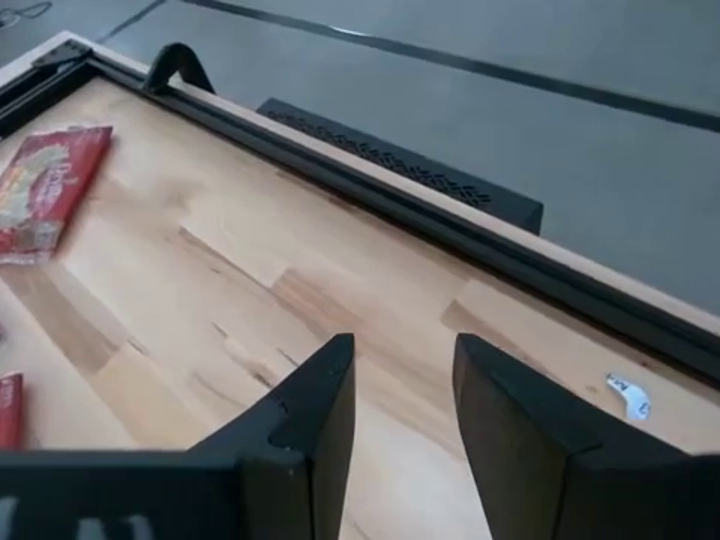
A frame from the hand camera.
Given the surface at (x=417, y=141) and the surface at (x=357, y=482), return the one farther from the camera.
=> surface at (x=417, y=141)
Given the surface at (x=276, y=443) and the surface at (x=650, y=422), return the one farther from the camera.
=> surface at (x=650, y=422)
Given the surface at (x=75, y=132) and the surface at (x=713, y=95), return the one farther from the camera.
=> surface at (x=713, y=95)
